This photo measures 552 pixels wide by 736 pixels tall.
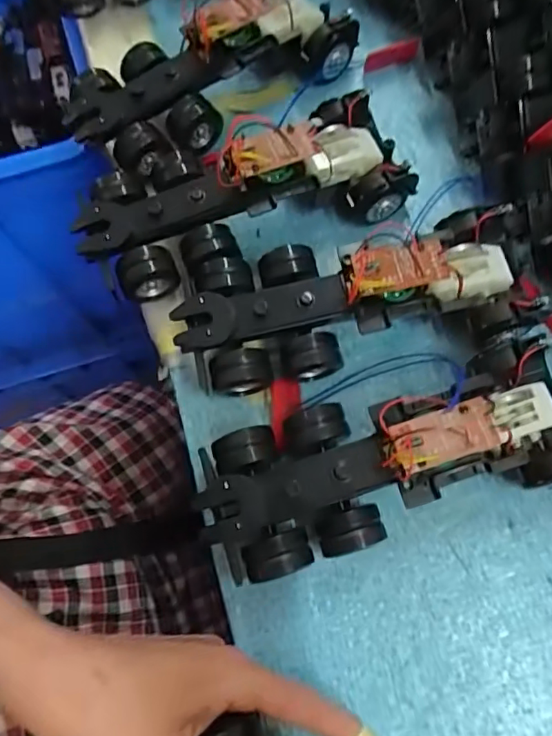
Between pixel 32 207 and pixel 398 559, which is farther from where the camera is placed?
pixel 32 207

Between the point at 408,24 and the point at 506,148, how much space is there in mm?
123

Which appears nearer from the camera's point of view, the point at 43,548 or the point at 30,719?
the point at 30,719

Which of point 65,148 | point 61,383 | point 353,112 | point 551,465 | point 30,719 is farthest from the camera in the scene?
point 61,383

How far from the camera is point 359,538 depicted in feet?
0.817

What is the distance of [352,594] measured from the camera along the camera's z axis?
0.886 feet

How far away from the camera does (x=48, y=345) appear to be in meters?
0.637

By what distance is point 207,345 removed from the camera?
0.915ft

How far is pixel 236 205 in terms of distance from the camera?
0.995 feet

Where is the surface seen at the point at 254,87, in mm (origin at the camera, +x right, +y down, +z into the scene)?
(-14, -190, 363)

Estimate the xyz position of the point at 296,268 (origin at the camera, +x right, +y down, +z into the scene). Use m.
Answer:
(0.011, -0.054, 0.290)

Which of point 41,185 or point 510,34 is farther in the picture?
point 41,185

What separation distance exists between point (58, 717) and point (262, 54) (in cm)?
36.4

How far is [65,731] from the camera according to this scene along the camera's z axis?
0.198 metres

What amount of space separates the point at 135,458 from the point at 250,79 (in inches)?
11.91

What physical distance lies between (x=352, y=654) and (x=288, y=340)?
159mm

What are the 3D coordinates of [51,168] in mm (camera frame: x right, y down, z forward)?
(-162, -143, 385)

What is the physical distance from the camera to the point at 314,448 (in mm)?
262

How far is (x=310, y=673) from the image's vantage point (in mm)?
260

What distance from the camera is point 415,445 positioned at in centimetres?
23.7

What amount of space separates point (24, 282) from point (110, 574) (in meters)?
0.284

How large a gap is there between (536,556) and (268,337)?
0.582ft

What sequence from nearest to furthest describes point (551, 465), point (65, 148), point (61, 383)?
point (551, 465)
point (65, 148)
point (61, 383)
